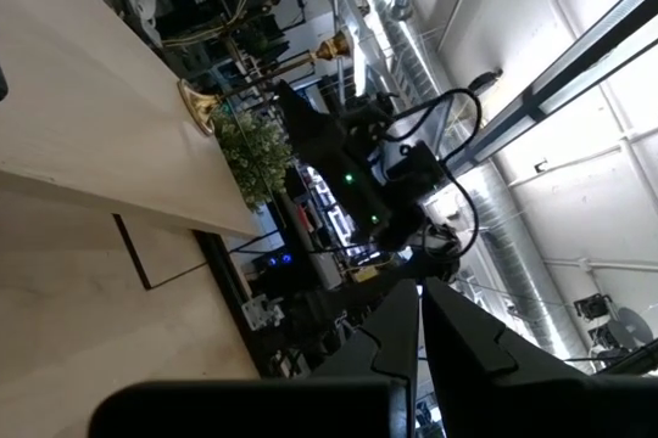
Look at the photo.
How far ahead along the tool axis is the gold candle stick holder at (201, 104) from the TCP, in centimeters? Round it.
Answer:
35 cm
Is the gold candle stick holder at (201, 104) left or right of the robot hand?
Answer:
Left
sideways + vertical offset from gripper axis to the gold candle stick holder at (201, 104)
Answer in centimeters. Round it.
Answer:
Left: 20 cm, up: 3 cm
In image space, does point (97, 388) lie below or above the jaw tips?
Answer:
Below
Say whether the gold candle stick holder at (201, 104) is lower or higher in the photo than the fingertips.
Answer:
Higher
